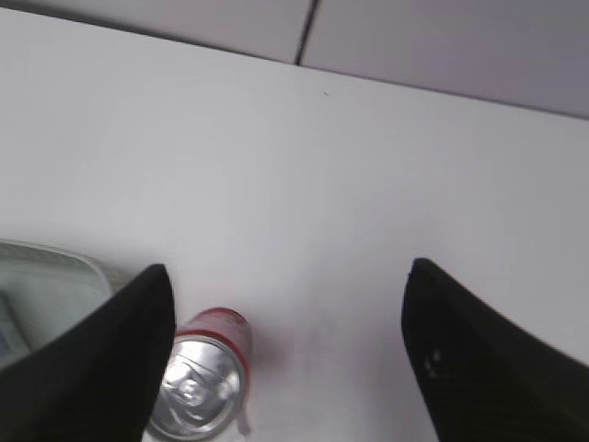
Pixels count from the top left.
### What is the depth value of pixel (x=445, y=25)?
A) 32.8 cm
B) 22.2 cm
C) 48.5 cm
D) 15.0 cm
A)

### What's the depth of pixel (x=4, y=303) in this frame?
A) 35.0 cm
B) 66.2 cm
A)

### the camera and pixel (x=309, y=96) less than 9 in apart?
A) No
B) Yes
A)

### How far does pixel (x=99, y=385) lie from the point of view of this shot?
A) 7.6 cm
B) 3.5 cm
A)

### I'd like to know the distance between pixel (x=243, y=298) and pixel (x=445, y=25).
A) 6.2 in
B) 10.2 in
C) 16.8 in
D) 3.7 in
B)

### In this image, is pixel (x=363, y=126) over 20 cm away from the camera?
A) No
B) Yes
B)

